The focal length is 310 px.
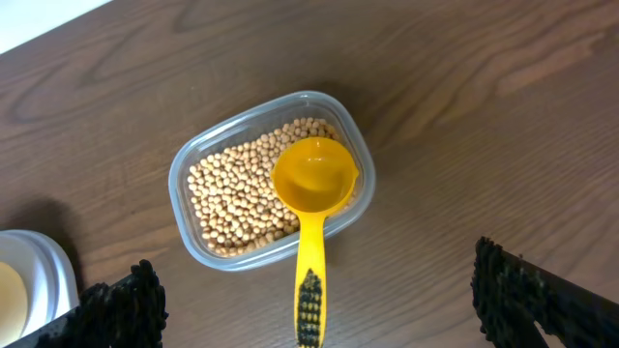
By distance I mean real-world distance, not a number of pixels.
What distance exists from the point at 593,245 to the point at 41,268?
503 mm

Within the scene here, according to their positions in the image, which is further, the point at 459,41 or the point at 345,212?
the point at 459,41

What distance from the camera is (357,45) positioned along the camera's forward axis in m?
0.358

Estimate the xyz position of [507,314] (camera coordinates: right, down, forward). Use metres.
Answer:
(0.046, 0.033, 0.071)

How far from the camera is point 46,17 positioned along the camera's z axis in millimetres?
411

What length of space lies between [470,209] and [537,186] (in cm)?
6.5

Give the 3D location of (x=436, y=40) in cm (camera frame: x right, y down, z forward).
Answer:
(14.5, -14.7, 34.6)

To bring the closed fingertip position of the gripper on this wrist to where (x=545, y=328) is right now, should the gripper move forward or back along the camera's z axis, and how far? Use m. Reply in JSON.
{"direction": "back", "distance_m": 0.032}

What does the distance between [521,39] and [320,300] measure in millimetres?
340

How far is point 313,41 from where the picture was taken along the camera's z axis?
0.367 metres

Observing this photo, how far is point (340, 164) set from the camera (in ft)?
0.831

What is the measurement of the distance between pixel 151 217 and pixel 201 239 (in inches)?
4.52

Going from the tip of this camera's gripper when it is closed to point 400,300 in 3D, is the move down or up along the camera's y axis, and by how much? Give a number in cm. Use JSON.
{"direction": "down", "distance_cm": 7.9}

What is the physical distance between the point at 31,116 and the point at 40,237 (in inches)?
6.69

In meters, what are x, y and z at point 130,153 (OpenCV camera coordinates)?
(-0.202, -0.022, 0.357)

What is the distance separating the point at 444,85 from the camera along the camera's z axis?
1.081 feet

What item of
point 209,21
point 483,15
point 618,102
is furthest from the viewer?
point 209,21

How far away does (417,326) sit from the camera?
0.271m

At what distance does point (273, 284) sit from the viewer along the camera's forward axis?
0.298 meters

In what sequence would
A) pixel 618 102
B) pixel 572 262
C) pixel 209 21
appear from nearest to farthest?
pixel 572 262 → pixel 618 102 → pixel 209 21

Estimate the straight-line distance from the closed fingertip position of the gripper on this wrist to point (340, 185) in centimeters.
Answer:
15.9

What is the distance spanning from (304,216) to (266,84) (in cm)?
18.7

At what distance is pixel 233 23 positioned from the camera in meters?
0.390

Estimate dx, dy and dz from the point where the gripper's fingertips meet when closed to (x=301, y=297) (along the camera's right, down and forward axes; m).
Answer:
(-0.003, 0.050, 0.119)

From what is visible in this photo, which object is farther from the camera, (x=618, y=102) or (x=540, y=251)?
(x=618, y=102)

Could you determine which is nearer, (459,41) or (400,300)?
(400,300)

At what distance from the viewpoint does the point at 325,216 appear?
0.233 metres
